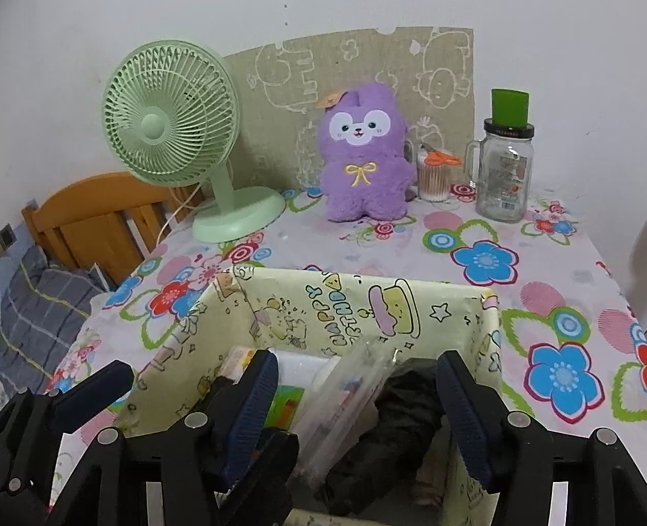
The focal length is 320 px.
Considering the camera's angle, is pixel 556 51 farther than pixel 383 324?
Yes

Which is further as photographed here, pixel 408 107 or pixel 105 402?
pixel 408 107

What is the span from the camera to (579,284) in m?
0.28

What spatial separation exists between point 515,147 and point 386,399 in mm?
358

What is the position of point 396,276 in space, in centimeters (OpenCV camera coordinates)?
(8.2, 1.5, 35.6)

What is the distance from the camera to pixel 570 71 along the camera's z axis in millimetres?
345

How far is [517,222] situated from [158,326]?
0.51 m

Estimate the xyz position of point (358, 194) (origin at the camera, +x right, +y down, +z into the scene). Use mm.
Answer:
(49, -97, 442)

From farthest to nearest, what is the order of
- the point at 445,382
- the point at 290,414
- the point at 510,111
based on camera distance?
the point at 510,111
the point at 290,414
the point at 445,382

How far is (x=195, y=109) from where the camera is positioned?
0.34 m

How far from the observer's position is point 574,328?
23.8 cm

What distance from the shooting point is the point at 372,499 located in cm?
13.0

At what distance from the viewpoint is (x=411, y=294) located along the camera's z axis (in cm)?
19.4

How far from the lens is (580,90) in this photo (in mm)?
357

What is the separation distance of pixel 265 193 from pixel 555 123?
544 mm

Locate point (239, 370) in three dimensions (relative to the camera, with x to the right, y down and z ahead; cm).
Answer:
(-6.1, 7.5, 21.2)

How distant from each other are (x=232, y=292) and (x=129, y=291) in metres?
0.30

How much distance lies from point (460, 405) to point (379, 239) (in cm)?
35.1

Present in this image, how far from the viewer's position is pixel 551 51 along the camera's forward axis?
34.0 cm

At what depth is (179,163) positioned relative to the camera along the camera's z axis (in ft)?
1.27

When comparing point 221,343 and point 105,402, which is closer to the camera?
point 105,402

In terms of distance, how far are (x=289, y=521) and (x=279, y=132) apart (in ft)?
1.92

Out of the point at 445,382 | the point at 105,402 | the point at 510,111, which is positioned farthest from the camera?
the point at 510,111
